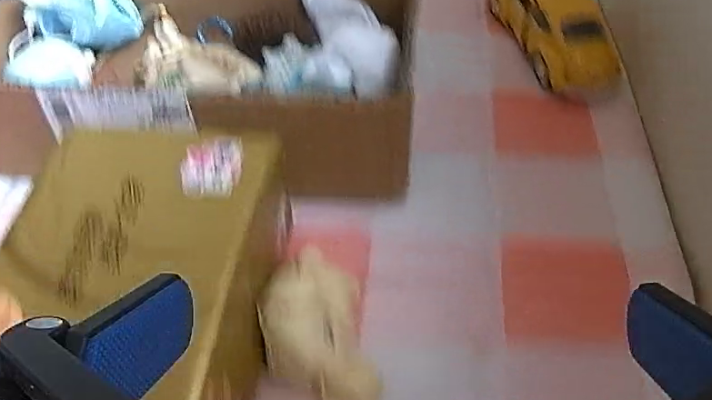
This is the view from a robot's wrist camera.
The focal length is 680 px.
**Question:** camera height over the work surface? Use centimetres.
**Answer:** It's 22.1 centimetres up.

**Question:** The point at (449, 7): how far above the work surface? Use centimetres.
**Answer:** It's 0.0 centimetres up.

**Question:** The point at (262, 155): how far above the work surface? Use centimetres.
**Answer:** It's 5.9 centimetres up.

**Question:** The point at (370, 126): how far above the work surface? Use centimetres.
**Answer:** It's 5.0 centimetres up.

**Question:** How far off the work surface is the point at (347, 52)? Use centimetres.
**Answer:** Its height is 4.8 centimetres.

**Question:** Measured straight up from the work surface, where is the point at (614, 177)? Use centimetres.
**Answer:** Its height is 0.0 centimetres.

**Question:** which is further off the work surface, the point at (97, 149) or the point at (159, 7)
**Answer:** The point at (97, 149) is higher.

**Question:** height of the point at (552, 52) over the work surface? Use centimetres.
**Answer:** It's 2.2 centimetres up.

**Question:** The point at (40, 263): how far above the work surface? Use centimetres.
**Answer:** It's 6.0 centimetres up.

